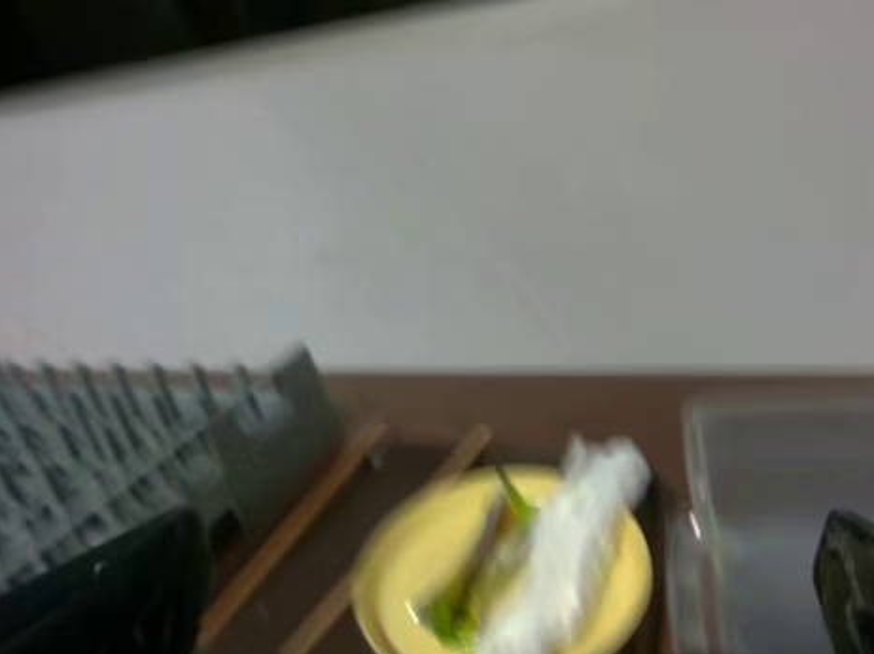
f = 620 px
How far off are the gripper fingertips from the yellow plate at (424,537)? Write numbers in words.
Thirty-six centimetres.
